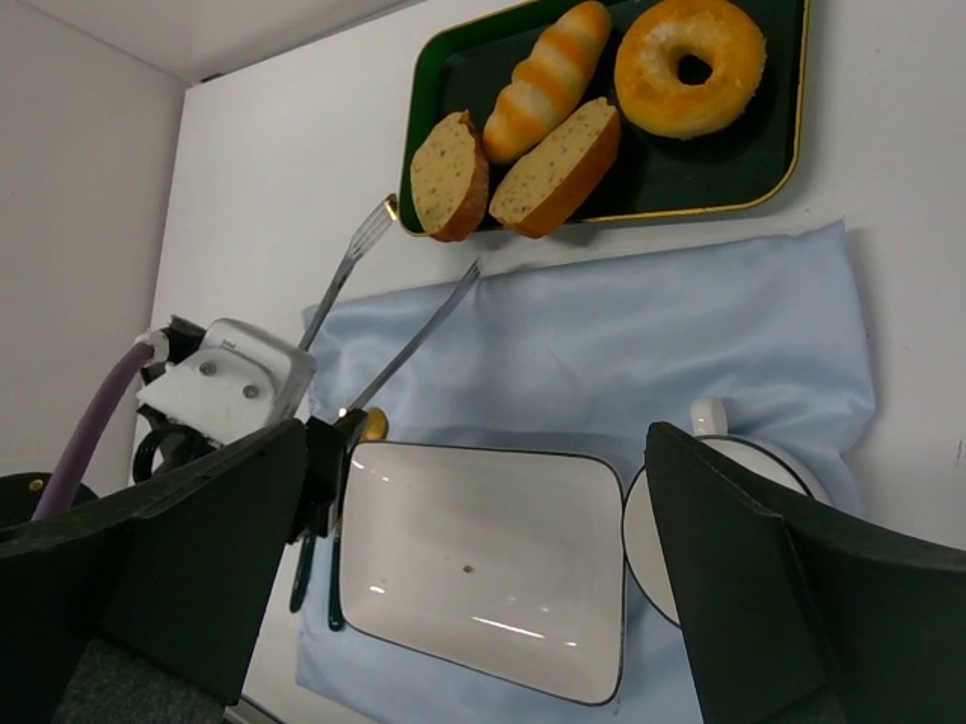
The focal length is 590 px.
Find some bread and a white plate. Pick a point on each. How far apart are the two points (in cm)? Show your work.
Bread: pixel (559, 174), depth ≈ 38.6 cm
White plate: pixel (485, 554), depth ≈ 43.6 cm
Gap across the image ≈ 26.9 cm
Depth gap = 43.6 - 38.6 = 5.0 cm
Distance = √(gap across the image² + depth gap²) = √(26.9² + 5.0²) = 27.4 cm
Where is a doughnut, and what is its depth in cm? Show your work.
Location: (713, 30)
Opposite edges: (615, 69), (762, 69)
Apparent size = 762 - 615 = 147 px
Physical size ≈ 9.0 cm
Distance = focal length × physical size / apparent size = 590 × 9.0 / 147 = 36.1 cm
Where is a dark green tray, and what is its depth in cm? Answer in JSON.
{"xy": [732, 169], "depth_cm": 36.9}
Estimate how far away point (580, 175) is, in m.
0.384
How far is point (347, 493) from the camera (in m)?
0.498
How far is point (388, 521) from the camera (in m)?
0.488
